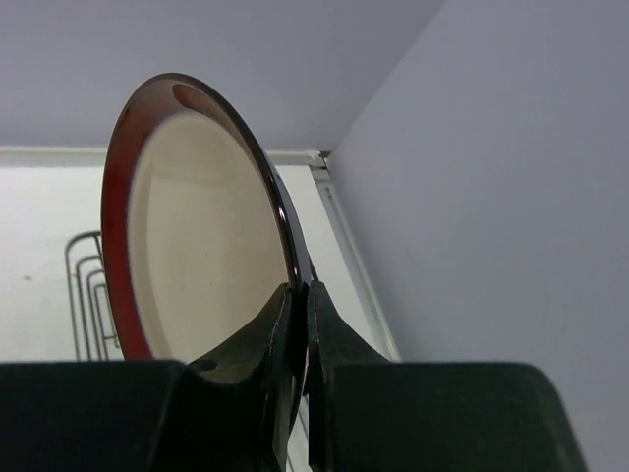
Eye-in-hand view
Determine whether pixel column 604, row 334 is positioned farther from the camera than pixel column 476, row 348. Answer yes or no.
Answer:
No.
What's the camera depth reading for pixel column 307, row 277?
Answer:
Approx. 137 millimetres.
distance camera pixel column 406, row 95
Answer:
Approx. 579 millimetres.
Depth-wise, which is further back, pixel column 372, row 208 or pixel column 609, row 357?
Answer:
Pixel column 372, row 208.
How far is pixel column 476, row 348 located from pixel column 279, row 215?
Answer:
Approx. 477 millimetres.
What's the camera depth reading for pixel column 279, row 215?
Answer:
Approx. 135 millimetres.
